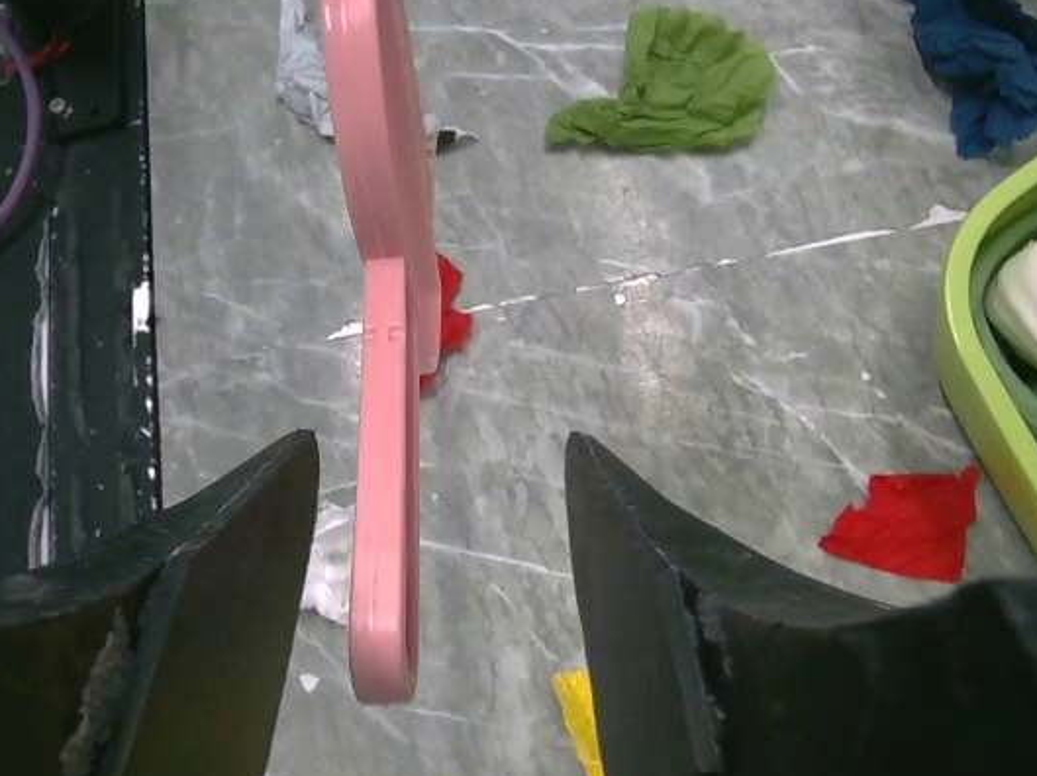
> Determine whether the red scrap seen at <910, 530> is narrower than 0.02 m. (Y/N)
N
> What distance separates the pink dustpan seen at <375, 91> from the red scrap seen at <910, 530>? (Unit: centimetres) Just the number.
32.6
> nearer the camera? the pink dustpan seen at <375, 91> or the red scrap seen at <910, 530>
pink dustpan
